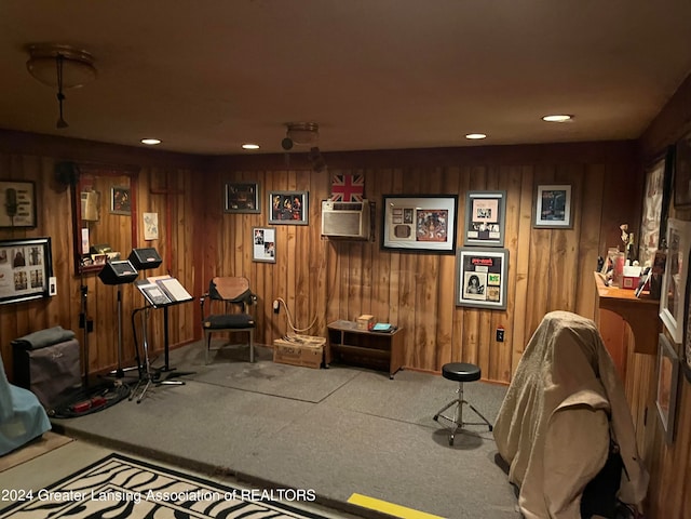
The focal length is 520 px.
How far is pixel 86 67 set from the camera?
76.7 inches

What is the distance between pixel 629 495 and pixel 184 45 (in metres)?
2.80

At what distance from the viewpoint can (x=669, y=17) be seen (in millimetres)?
1429

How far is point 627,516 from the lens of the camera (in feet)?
8.63

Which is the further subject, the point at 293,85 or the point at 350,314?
the point at 350,314

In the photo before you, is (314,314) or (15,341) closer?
(15,341)

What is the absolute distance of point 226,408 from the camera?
4160mm

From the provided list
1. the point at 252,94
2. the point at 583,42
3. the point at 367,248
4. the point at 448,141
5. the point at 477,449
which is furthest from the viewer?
the point at 367,248

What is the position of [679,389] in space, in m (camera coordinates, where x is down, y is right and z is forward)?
(0.49, 1.26, 1.95)

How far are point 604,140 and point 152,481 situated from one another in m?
4.13

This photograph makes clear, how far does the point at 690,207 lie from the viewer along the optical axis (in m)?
1.99

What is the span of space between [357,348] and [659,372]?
314 cm

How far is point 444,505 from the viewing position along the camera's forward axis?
2846mm

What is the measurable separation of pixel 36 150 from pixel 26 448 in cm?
232

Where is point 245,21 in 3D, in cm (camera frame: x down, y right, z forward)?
(-69, -29, 151)

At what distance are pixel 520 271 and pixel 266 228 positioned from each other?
107 inches

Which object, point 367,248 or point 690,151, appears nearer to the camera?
point 690,151

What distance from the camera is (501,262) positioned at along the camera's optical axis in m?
4.69

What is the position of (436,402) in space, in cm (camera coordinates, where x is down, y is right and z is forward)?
(120, 76, 434)

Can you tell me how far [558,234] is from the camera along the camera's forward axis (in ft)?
14.8

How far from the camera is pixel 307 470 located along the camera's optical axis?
319 cm

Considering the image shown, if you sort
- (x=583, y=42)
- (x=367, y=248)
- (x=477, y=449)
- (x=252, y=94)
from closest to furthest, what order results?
1. (x=583, y=42)
2. (x=252, y=94)
3. (x=477, y=449)
4. (x=367, y=248)

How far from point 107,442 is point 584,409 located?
306 cm
